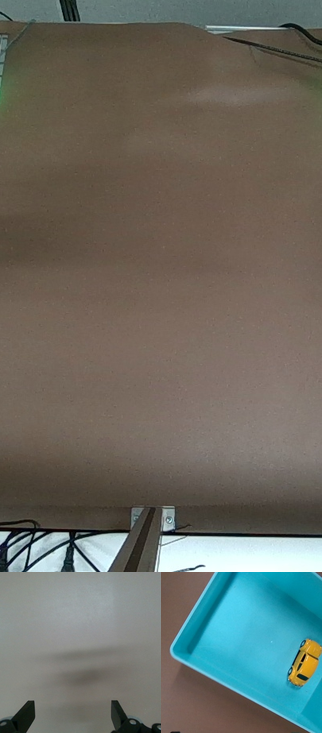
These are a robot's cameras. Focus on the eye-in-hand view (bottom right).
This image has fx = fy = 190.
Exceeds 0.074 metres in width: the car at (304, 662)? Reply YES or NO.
NO
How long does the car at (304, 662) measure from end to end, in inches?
I'd say 4.2 inches.
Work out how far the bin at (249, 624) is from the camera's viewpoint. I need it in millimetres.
Around 398 millimetres.
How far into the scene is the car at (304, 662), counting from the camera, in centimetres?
Depth: 39.5 centimetres.
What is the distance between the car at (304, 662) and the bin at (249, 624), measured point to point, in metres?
0.142 metres or so.
